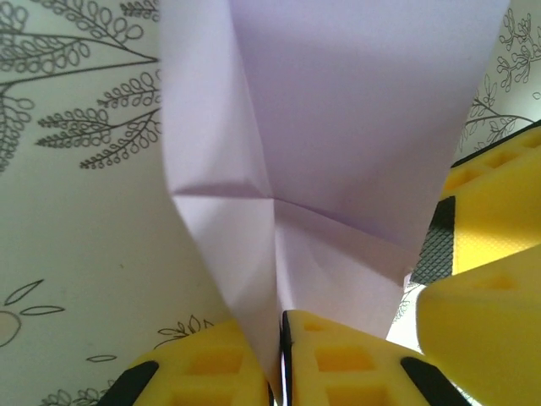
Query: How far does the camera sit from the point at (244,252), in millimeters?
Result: 86 mm
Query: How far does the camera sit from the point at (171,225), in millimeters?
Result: 76 mm
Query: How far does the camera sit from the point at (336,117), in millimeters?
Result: 81 mm
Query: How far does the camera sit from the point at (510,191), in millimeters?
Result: 85 mm
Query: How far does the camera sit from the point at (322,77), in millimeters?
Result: 78 mm
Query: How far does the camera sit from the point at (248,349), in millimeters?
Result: 69 mm
